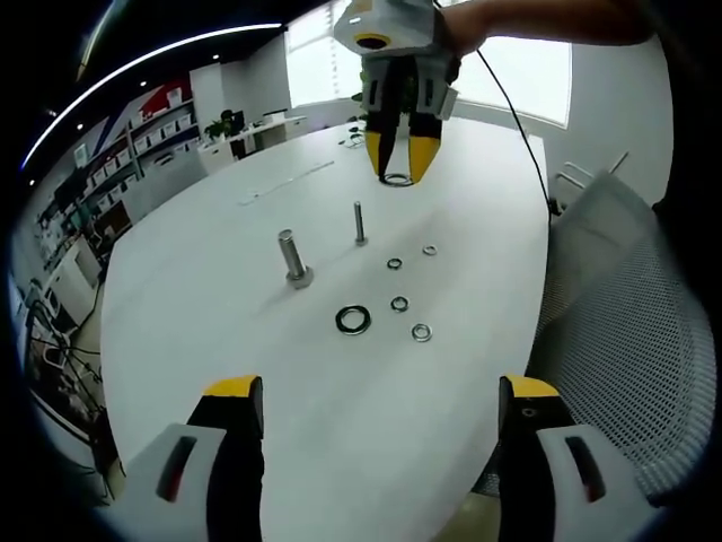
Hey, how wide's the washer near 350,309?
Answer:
Somewhere near 0.035 m.
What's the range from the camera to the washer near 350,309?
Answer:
It's roughly 0.244 m from the lens.
